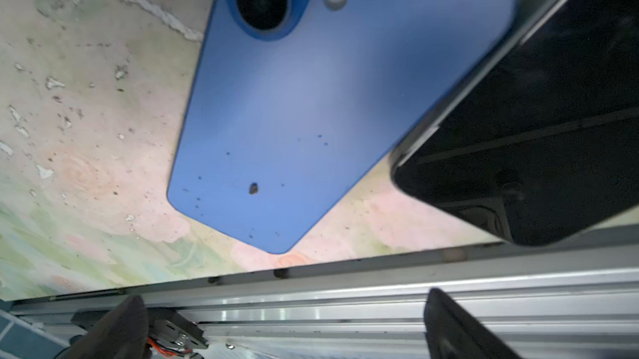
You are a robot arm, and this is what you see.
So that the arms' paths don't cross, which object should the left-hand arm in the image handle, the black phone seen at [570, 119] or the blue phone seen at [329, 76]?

the blue phone

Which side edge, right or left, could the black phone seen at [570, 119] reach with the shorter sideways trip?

right

